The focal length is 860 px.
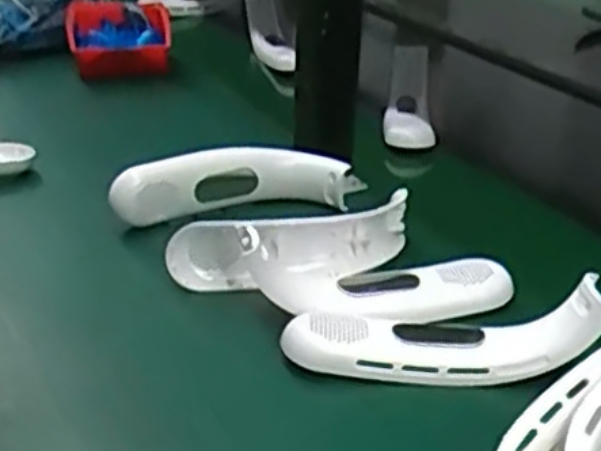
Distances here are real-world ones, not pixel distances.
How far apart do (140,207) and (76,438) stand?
0.259m

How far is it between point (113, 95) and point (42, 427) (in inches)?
24.85

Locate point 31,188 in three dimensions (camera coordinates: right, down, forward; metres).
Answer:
(-0.246, -0.034, 0.786)

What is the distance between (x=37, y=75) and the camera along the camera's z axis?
43.34 inches

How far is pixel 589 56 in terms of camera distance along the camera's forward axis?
56.87 inches

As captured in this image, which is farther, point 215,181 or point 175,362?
point 215,181

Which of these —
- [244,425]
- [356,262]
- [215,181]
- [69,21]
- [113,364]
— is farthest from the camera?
[69,21]

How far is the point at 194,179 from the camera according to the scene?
0.729 meters

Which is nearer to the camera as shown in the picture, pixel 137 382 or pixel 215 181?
pixel 137 382

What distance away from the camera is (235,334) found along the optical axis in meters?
0.583

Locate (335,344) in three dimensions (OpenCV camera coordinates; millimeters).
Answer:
(22, 75, 541)

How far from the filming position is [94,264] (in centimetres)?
67.9

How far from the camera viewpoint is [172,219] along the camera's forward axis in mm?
728

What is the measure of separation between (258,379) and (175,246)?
0.134 m

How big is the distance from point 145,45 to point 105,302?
0.545m

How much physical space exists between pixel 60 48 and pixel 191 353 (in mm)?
729

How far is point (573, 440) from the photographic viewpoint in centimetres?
42.3

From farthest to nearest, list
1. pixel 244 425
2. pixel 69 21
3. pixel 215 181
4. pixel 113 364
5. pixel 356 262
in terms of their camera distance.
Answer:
pixel 69 21
pixel 215 181
pixel 356 262
pixel 113 364
pixel 244 425

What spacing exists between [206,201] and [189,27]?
790 mm

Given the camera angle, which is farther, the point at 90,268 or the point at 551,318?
the point at 90,268

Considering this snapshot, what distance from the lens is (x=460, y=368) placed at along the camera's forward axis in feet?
1.764

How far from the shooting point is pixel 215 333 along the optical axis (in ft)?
1.943

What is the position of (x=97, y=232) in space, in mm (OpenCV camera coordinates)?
(-174, 7, 732)
